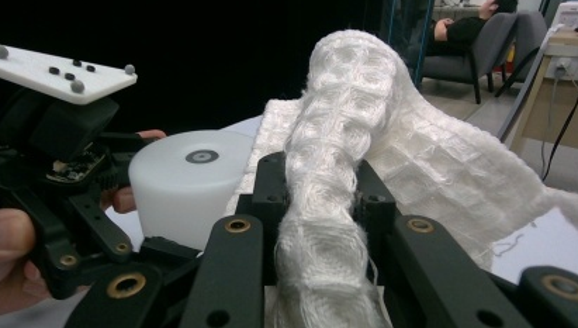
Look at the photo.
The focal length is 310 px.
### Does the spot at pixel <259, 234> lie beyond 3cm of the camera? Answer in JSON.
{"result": true}

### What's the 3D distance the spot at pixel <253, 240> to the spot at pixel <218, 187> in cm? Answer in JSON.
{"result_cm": 10.2}

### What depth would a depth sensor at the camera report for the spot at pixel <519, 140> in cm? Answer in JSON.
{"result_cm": 140.9}

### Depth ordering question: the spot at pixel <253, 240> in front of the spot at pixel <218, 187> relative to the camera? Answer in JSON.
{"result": true}

